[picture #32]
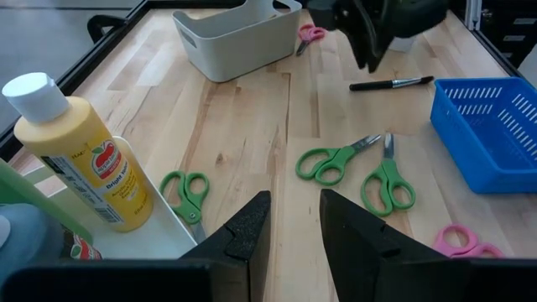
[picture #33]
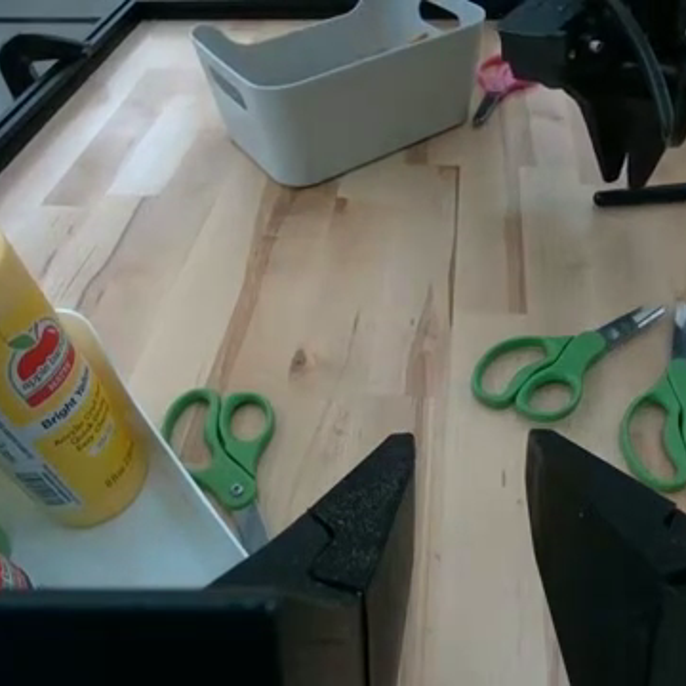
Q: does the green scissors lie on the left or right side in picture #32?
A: Right.
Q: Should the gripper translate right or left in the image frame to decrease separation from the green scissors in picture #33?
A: Right.
